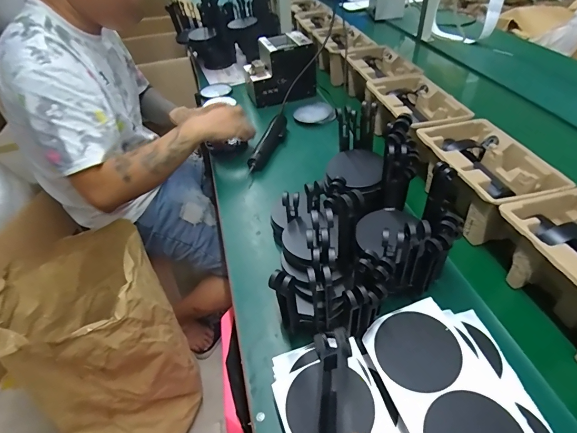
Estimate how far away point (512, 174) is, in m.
0.578
